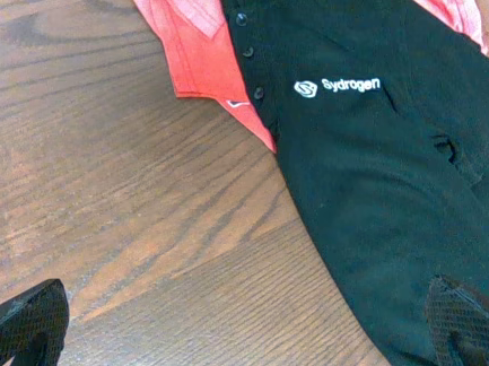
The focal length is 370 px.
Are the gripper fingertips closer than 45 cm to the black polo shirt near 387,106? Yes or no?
Yes
